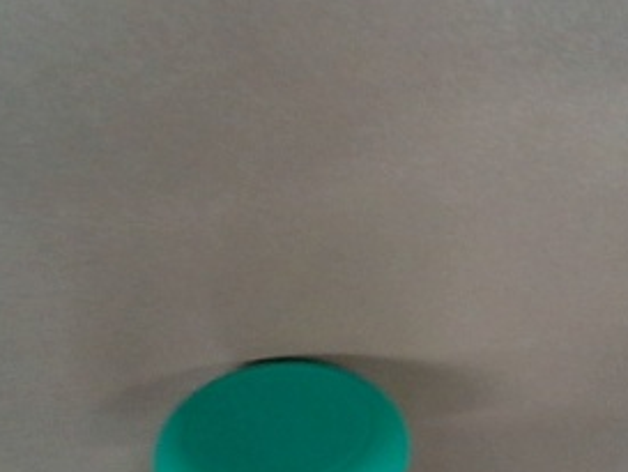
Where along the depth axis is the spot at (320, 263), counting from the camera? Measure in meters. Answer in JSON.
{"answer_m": 0.143}
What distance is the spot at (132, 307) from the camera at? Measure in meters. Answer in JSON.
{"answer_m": 0.146}
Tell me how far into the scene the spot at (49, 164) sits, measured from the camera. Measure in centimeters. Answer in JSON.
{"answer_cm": 13.7}
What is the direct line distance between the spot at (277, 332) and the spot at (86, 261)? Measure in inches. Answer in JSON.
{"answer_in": 1.3}
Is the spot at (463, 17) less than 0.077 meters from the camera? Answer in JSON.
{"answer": false}
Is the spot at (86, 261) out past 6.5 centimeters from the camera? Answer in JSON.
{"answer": true}
